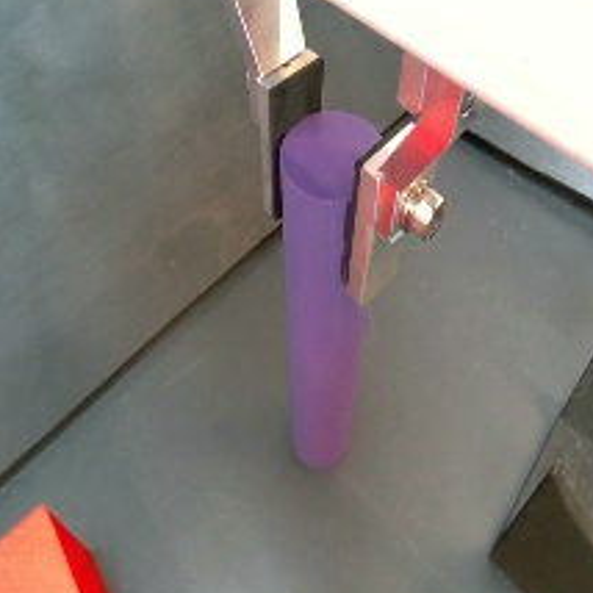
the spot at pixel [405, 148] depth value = 11.5 centimeters.
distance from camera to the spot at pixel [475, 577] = 20.8 centimeters.
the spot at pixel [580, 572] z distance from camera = 16.7 centimeters.
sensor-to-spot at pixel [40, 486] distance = 24.2 centimeters.
